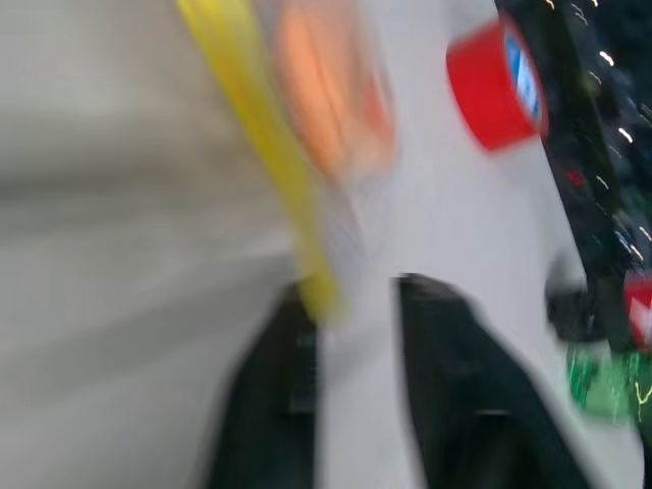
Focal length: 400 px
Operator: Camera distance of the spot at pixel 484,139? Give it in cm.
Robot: 35.0cm
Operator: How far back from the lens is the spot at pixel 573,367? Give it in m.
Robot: 0.369m
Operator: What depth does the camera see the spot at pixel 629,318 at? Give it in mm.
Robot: 332mm
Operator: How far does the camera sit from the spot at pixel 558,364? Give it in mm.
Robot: 370mm
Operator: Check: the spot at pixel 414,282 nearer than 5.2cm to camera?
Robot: no
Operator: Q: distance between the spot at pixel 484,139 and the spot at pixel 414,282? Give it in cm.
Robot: 30.6cm
